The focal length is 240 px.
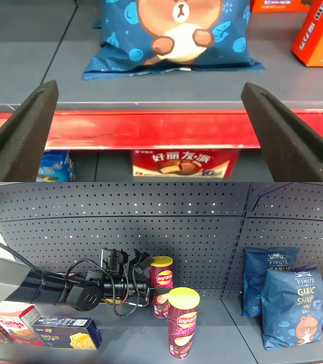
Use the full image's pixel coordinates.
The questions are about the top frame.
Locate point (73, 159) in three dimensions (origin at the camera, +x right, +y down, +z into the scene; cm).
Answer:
(-21.3, 16.6, 57.1)

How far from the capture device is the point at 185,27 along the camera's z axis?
9.71 inches

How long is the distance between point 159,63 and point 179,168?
14.10 inches

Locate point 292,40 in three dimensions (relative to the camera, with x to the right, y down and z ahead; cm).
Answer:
(17.8, -6.8, 35.5)

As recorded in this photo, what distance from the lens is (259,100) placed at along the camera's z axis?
0.115 m

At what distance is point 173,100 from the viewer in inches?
9.53

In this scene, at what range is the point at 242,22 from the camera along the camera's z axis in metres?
0.260

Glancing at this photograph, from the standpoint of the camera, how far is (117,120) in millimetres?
233

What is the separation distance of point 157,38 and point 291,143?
17.7cm

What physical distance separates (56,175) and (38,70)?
0.288m

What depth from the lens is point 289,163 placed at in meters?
0.091

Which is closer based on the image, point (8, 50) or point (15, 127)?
point (15, 127)

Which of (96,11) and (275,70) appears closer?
(275,70)

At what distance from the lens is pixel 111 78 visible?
270 mm

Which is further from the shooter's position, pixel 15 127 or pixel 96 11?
pixel 96 11

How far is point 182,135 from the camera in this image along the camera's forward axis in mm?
245

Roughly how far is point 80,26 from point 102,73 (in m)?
0.146
